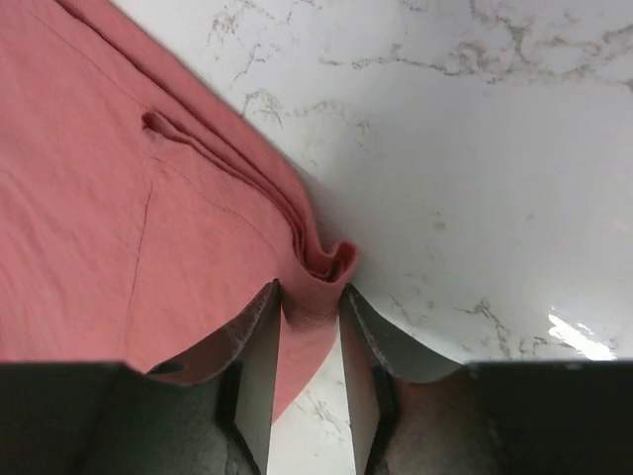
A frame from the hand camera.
depth separation point column 607, row 278 to point column 240, row 162 (millimetres) ... 51
Distance (point column 371, row 85, point column 607, row 278) (millimetres) ... 85
which farther point column 178, row 44 or point column 371, row 85 ... point column 178, row 44
lens-to-point column 504, row 213 distance (millimetres) ... 110
farther from camera (point column 356, row 25 vs point column 82, row 212) ... point column 82, row 212
line length point column 356, row 25 to point column 82, row 212 (millimetres) ... 210
